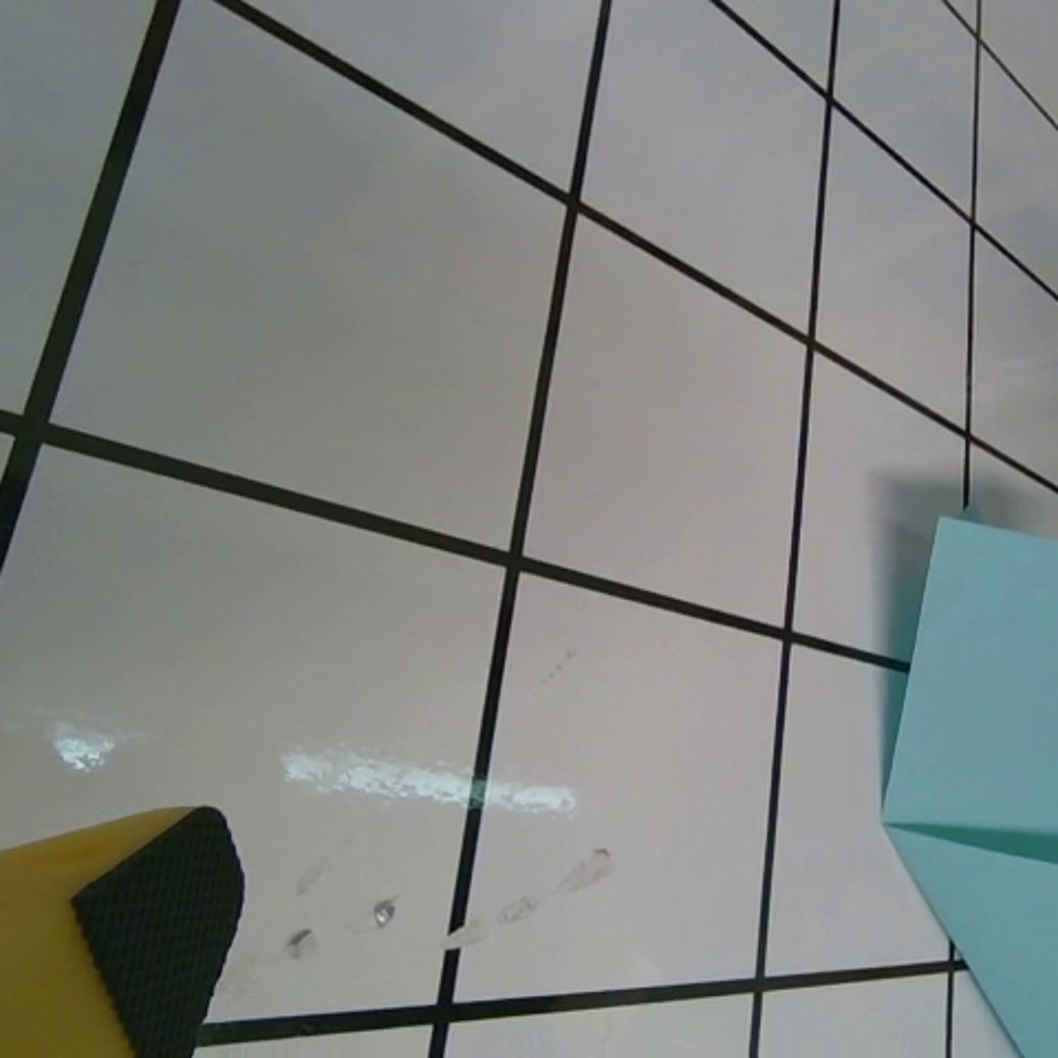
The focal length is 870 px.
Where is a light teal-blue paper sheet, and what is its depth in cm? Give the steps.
Location: (1003, 770)
Edge pixels: (984, 992), (1030, 536)
Apparent size = sqrt((1030 - 984)^2 + (992 - 536)^2) = 458 px
Actual size ≈ 16.2 cm
Distance from the camera = focal length * actual size / apparent size = 870 * 16.2 / 458 = 30.8 cm
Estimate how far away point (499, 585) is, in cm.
20.7
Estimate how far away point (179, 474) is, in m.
0.165
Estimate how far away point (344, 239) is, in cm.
19.2
